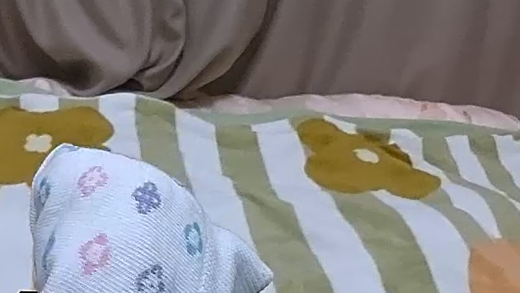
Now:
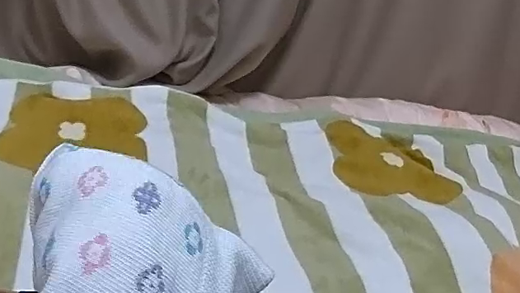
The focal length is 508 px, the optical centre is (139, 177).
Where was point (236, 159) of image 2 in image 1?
[204, 163]
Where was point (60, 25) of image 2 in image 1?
[27, 37]
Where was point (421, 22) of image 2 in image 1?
[395, 14]
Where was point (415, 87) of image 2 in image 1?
[393, 79]
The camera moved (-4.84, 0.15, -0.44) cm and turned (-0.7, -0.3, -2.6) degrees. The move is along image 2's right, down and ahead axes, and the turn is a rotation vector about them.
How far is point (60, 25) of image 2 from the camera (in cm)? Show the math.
Same point in image 1: (27, 37)
Lens distortion: too large to triangulate
Estimated depth: about 102.9 cm
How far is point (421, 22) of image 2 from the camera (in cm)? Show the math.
Same point in image 1: (395, 14)
Lens distortion: too large to triangulate
Estimated depth: about 102.6 cm
